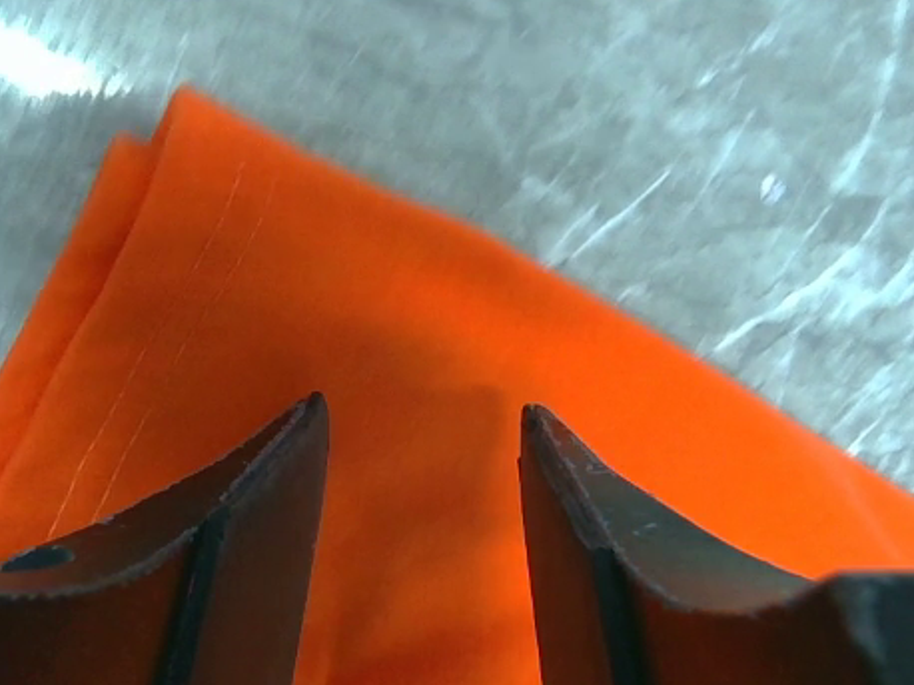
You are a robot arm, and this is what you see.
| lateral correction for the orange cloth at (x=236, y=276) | left |
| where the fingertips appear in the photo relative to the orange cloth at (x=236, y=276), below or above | below |
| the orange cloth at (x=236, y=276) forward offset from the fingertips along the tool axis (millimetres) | 16 |
